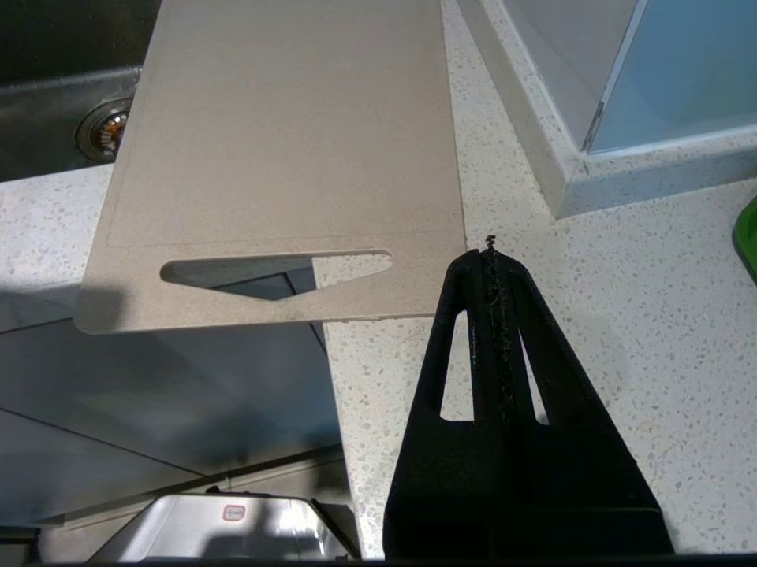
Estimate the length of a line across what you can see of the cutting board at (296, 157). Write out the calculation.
True size ~ 25.5 cm
Opposite edges: (115, 167), (455, 149)
Size in pixels = sqrt((455 - 115)**2 + (167 - 149)**2) = 340 px
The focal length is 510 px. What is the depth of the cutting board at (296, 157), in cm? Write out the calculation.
Depth = focal length * true size / size in pixels = 510 * 25.5 / 340 = 38.2 cm
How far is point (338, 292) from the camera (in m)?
0.333
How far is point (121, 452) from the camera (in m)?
0.738
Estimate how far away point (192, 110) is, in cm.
40.3
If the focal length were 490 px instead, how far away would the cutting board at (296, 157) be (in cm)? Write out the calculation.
Depth = focal length * true size / size in pixels = 490 * 25.5 / 340 = 36.8 cm
